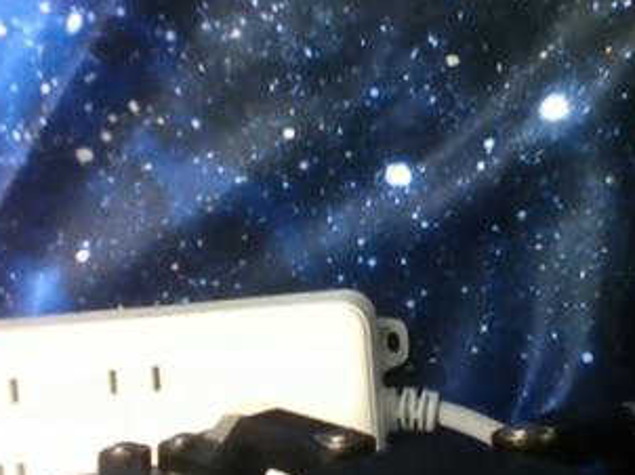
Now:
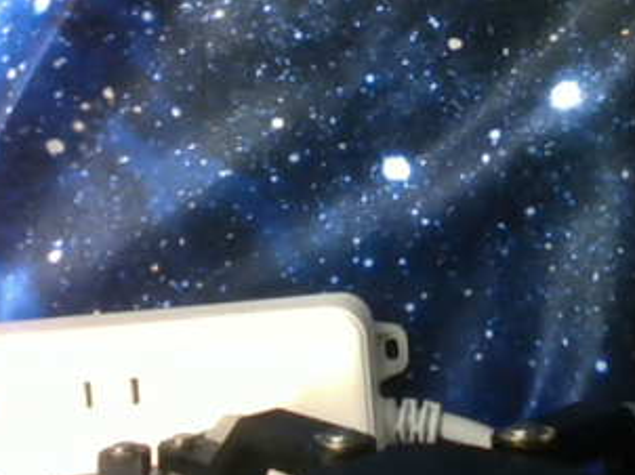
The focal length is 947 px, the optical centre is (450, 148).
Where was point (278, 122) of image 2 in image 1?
[289, 133]
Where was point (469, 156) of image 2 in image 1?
[466, 164]
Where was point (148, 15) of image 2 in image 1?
[170, 35]
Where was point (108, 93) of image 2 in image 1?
[133, 106]
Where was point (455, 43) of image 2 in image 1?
[452, 59]
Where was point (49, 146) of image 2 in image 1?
[79, 154]
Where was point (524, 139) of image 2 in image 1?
[516, 148]
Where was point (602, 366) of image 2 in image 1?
[588, 358]
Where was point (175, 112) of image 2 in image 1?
[195, 123]
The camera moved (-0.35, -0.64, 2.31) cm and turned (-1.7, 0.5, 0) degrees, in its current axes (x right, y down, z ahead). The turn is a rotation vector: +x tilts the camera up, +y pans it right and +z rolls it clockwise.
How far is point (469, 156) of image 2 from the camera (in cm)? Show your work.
Same point in image 1: (466, 164)
Lens distortion: small
Without the rotation = (466, 164) rotated by (1.7, -0.5, 0) degrees = (458, 136)
Parallax in y = 136 - 156 = -20 px
Pixels from centre = 136 - 148 = -12 px
Depth = (focal length * move down - pixels from centre * move ahead) / parallax = (947 * (-0.64) - (-12) * 2.31) / (-20) = (-606.08 - (-27.72)) / (-20) = -578.36 / (-20) = 28.9 cm
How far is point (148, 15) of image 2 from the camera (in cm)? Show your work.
Same point in image 1: (170, 35)
Lens distortion: small
Without the rotation = (170, 35) rotated by (1.7, -0.5, 0) degrees = (160, 6)
Parallax in x = 160 - 148 = 12 px
Pixels from centre = 160 - 450 = -290 px
Depth = (focal length * move right - pixels from centre * move ahead) / parallax = (947 * (-0.35) - (-290) * 2.31) / 12 = (-331.45 - (-669.9)) / 12 = 338.45 / 12 = 28.2 cm
